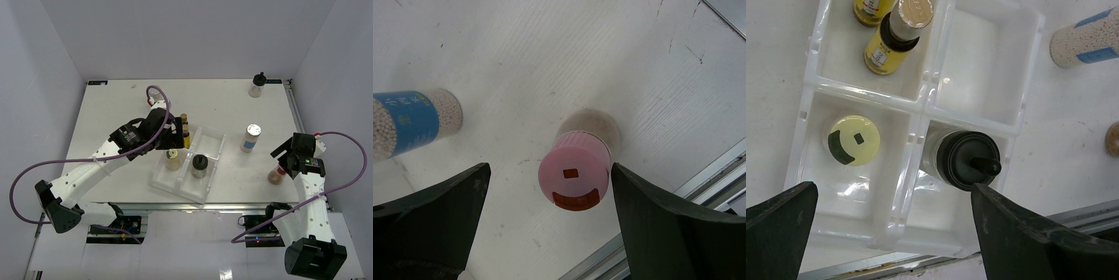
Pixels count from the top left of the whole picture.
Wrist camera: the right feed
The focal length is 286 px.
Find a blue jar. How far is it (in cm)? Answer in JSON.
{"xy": [1097, 35], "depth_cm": 34.2}
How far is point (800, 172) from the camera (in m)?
0.286
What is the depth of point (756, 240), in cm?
9.1
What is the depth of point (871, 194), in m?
0.378
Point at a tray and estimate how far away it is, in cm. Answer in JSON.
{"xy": [988, 59], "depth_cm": 39.4}
